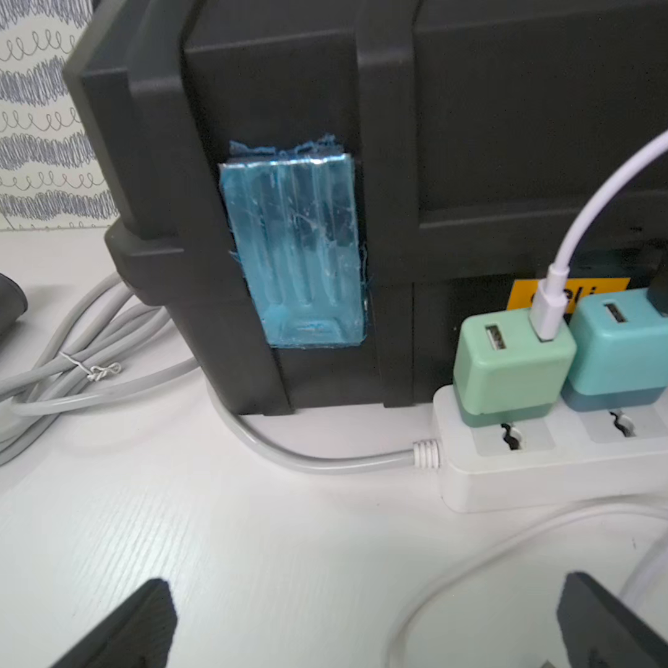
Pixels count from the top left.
Are the gripper fingertips closer than 5 cm to the power strip at pixel (564, 457)?
No
